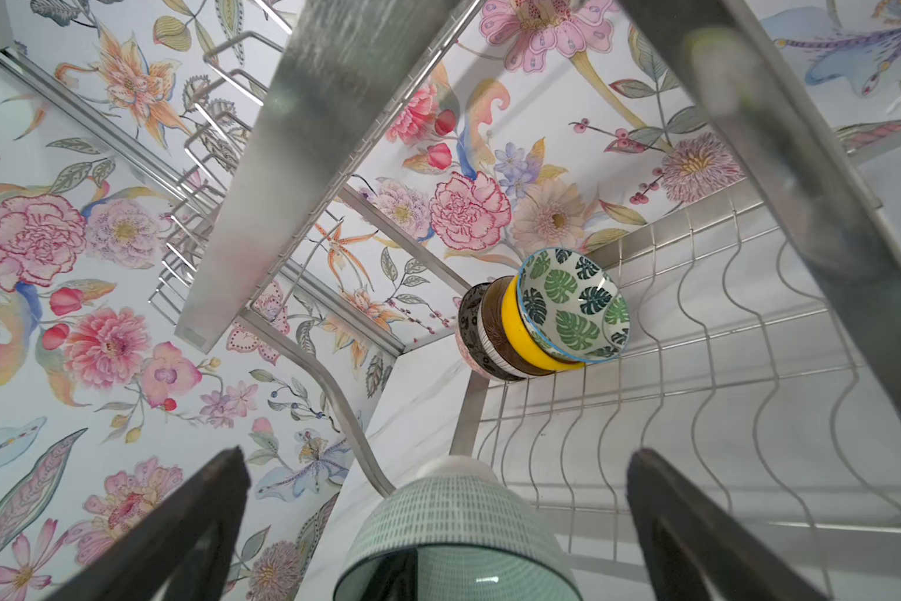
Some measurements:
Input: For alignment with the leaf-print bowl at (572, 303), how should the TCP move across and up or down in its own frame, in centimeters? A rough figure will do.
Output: Right by 15 cm, then down by 15 cm.
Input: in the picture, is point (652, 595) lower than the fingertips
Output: Yes.
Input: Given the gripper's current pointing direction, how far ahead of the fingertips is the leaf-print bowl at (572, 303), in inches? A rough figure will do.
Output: Approximately 12 in.
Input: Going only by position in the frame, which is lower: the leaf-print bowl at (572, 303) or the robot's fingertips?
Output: The robot's fingertips.
